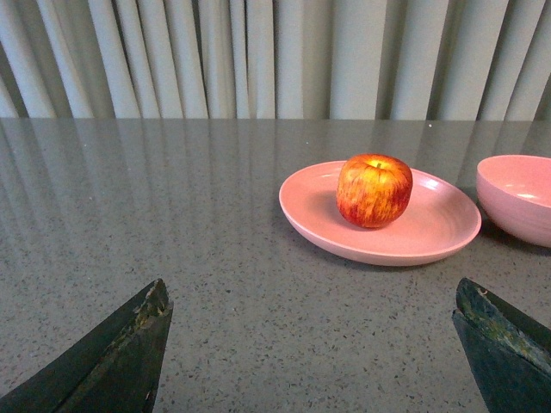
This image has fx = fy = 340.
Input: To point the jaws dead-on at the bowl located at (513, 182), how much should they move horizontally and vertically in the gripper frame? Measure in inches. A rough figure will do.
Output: Right by 10 in / down by 4 in.
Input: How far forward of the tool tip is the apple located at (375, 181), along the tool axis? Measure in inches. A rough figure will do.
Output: 8 in.
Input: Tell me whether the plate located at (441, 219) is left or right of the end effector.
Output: Right.
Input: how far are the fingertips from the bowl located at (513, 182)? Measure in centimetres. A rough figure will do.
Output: 38 cm.
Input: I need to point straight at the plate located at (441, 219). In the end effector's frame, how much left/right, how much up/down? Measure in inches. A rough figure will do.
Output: Right by 6 in / down by 4 in.
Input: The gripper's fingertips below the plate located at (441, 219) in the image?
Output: Yes.
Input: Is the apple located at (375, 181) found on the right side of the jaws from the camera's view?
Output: Yes.
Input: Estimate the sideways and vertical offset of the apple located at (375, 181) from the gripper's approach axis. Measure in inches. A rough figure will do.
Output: Right by 3 in / down by 2 in.
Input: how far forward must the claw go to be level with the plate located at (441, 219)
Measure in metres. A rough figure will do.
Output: 0.22 m.
